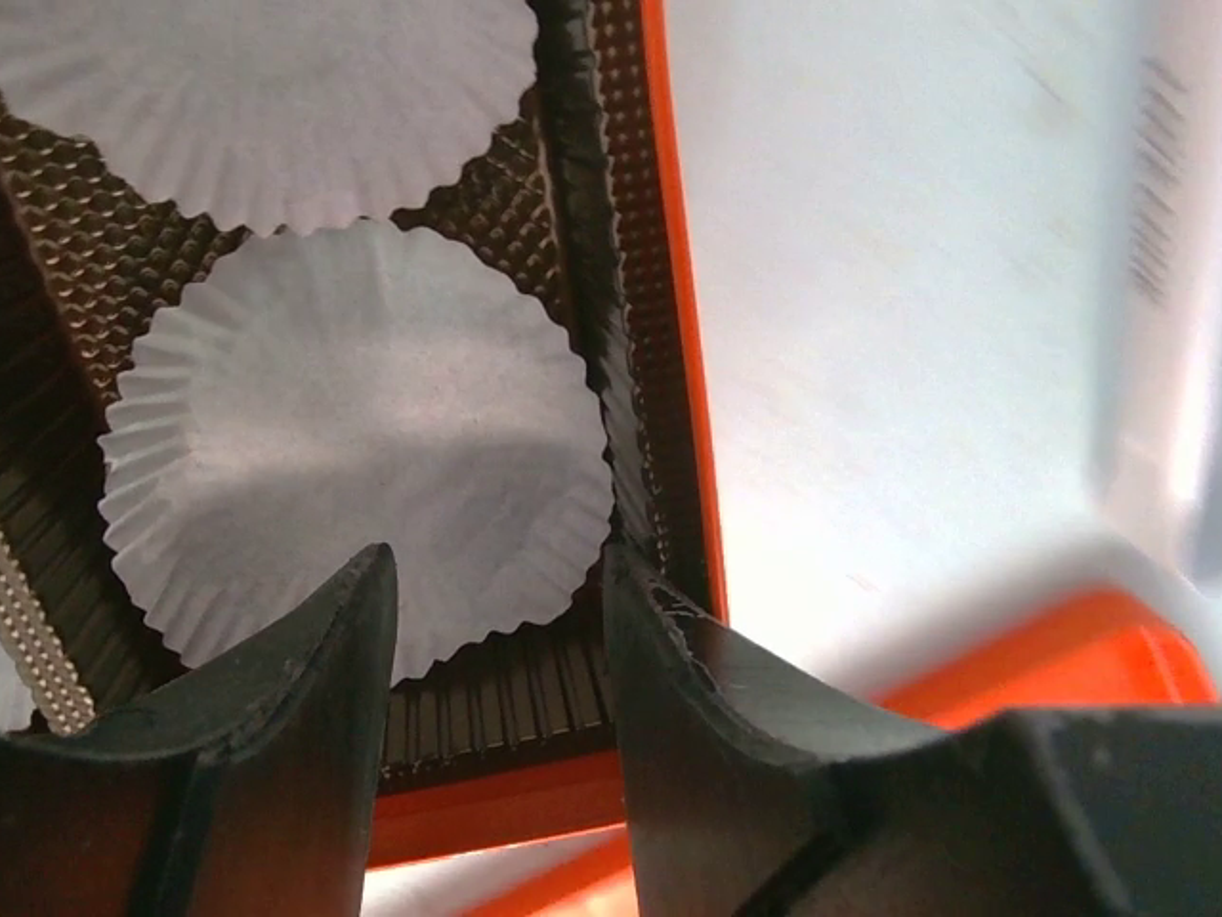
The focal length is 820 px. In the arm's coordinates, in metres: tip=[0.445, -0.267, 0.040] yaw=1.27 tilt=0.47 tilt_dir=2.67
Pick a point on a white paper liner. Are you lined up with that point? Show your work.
White paper liner: pixel (279, 113)
Where the gripper would land: (494, 537)
Error right in the picture ≈ -0.032 m
Error up in the picture ≈ 0.075 m
Picture right, in the arm's axes = (cos(yaw), sin(yaw)) = (cos(1.27), sin(1.27)) = (0.296, 0.955)
Picture up, in the arm's axes = (-sin(yaw), cos(yaw)) = (-0.955, 0.296)
Move = error right × picture right + error up × picture up = -0.032 × (0.296, 0.955) + 0.075 × (-0.955, 0.296) = (-0.081, -0.008) m
New position = tip + move = (0.445, -0.267) + (-0.081, -0.008) = (0.364, -0.275) m
Distance to move = √((-0.081)² + (-0.008)²) = 0.081 m
Lined up (within 0.02 m)? 0.081 ≥ 0.02, so no
